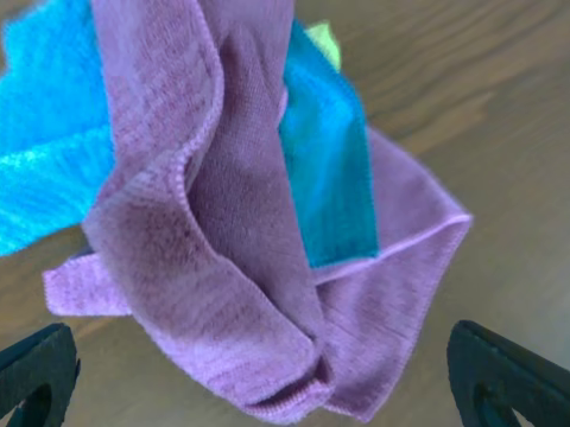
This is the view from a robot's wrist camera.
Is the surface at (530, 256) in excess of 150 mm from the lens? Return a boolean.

true

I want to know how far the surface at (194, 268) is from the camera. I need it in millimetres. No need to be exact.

149 mm

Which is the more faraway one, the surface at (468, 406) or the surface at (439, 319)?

the surface at (439, 319)

